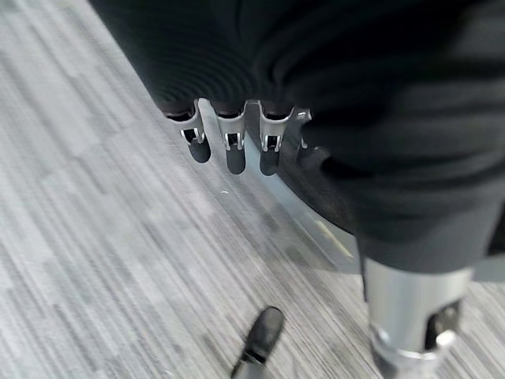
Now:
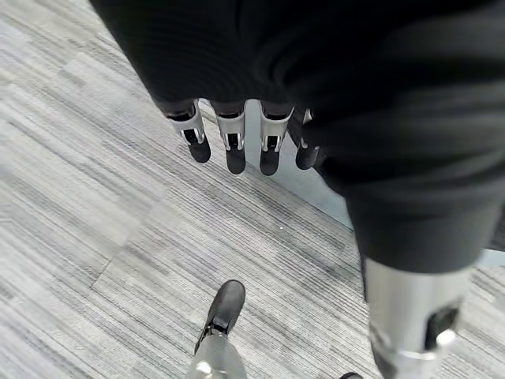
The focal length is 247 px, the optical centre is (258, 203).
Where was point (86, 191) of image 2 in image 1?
[62, 97]
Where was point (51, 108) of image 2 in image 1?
[63, 21]
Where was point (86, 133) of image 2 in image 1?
[82, 49]
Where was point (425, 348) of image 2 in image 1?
on the gripper
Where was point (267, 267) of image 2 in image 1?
[193, 216]
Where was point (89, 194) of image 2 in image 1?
[64, 100]
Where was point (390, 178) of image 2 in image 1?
on the gripper
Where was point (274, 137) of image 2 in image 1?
on the gripper
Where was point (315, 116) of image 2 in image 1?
on the gripper
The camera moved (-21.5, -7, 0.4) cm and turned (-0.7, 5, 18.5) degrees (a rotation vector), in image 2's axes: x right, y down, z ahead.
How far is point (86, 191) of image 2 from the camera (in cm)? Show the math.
In image 1: (62, 97)
Lens distortion: small
With the camera's turn undone = (62, 97) rotated by (0.7, -5, -18.5) degrees = (-4, 162)
Parallax in x = -4 - 86 = -90 px
Pixels from centre = -4 - 258 = -262 px
Depth = (focal length * move right - pixels from centre * move ahead) / parallax = (247 * (-21.5) - (-262) * 0.4) / (-90) = (-5310.5 - (-104.8)) / (-90) = -5205.7 / (-90) = 57.8 cm
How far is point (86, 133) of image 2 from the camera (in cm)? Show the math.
In image 1: (82, 49)
Lens distortion: small
With the camera's turn undone = (82, 49) rotated by (0.7, -5, -18.5) degrees = (1, 106)
Parallax in x = 1 - 86 = -85 px
Pixels from centre = 1 - 258 = -257 px
Depth = (focal length * move right - pixels from centre * move ahead) / parallax = (247 * (-21.5) - (-257) * 0.4) / (-85) = (-5310.5 - (-102.8)) / (-85) = -5207.7 / (-85) = 61.3 cm
